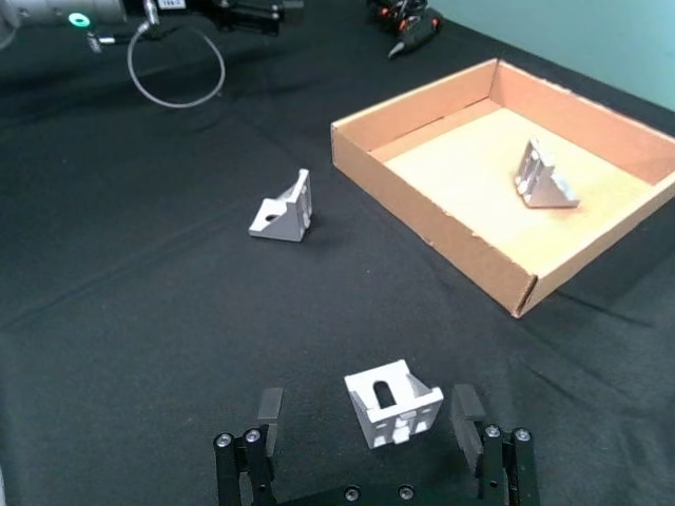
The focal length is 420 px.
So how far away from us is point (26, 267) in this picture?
roughly 29.4cm

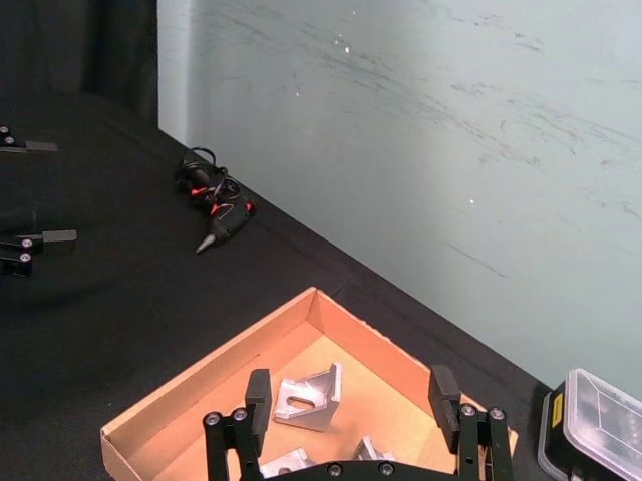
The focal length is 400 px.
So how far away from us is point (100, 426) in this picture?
roughly 25.5cm

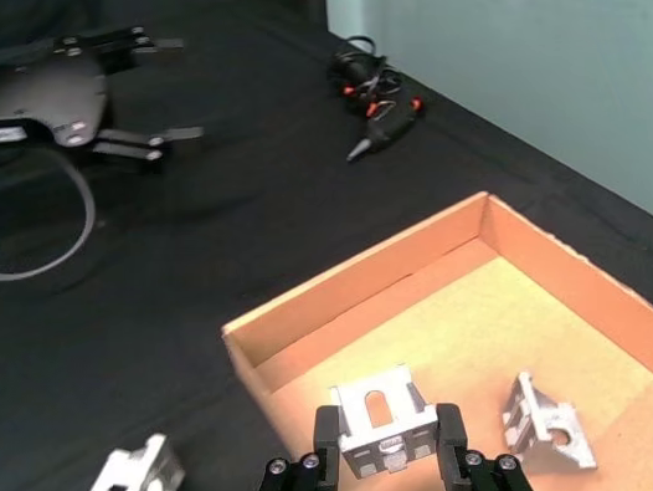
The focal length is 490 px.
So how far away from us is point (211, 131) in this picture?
roughly 48.2cm

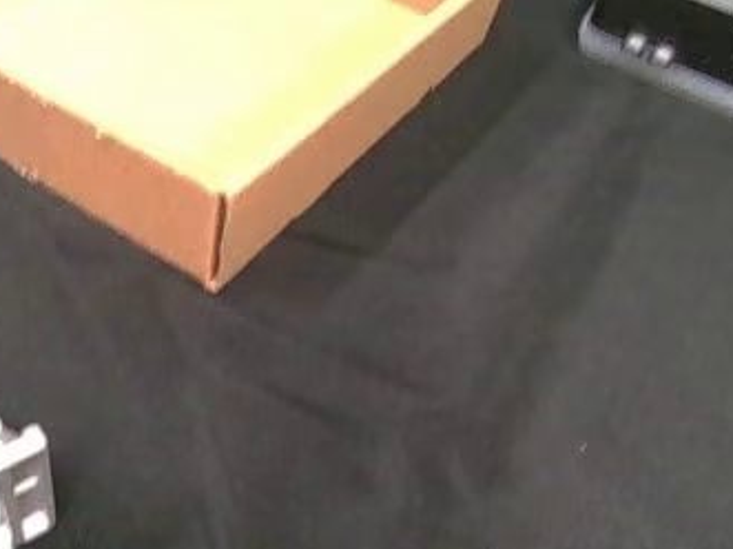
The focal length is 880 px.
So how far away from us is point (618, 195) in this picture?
roughly 35.3cm

